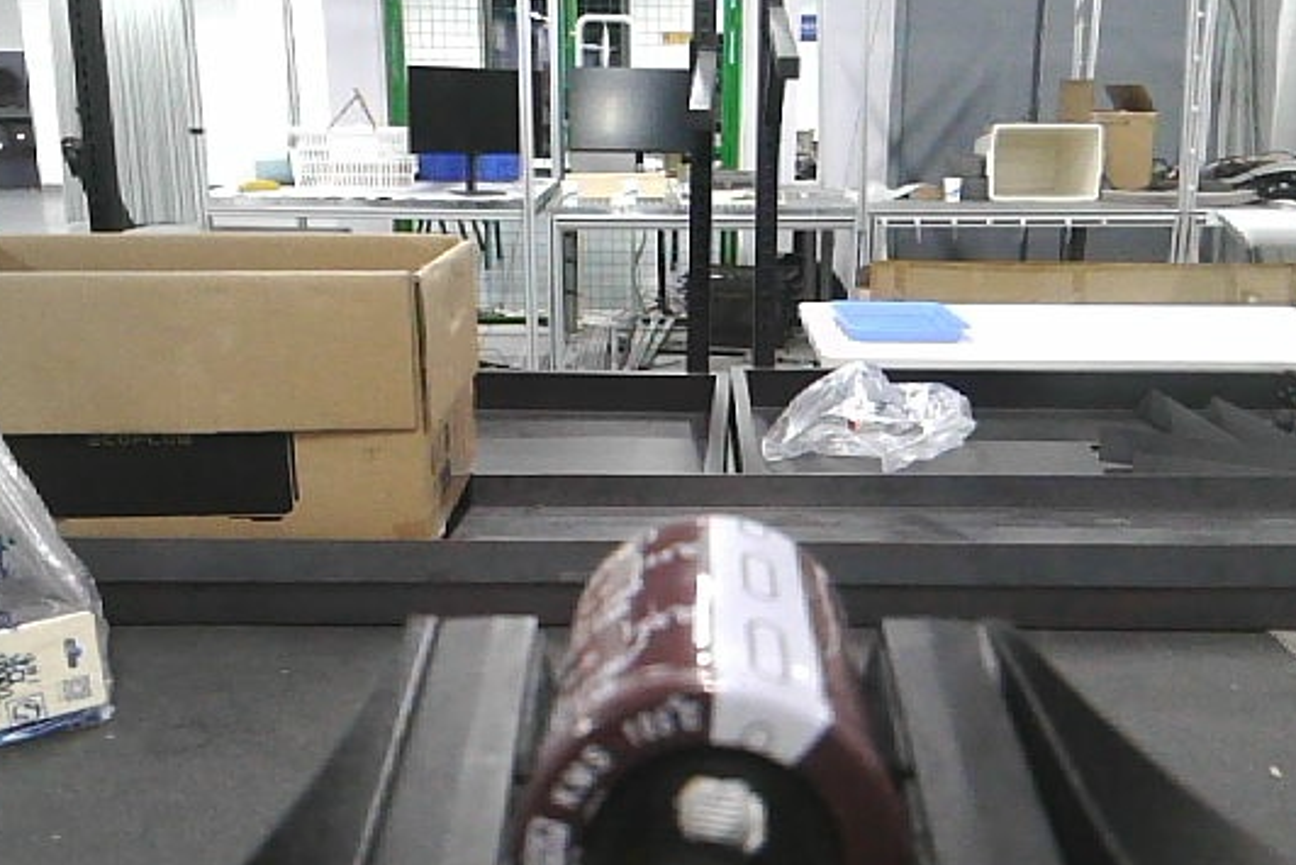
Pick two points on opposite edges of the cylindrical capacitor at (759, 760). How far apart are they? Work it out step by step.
True size ≈ 2.5 cm
Endpoints: (539, 760), (883, 760)
Size in pixels = 883 − 539 = 344 px
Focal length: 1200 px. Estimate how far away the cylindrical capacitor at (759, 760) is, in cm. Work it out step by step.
Distance = focal length × true size ÷ size in pixels = 1200 × 2.5 ÷ 344 = 8.7 cm
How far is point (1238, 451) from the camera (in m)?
1.505
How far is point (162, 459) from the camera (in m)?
0.974
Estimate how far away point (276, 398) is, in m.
0.962
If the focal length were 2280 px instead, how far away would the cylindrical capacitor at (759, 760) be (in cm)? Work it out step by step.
Distance = focal length × true size ÷ size in pixels = 2280 × 2.5 ÷ 344 = 16.6 cm
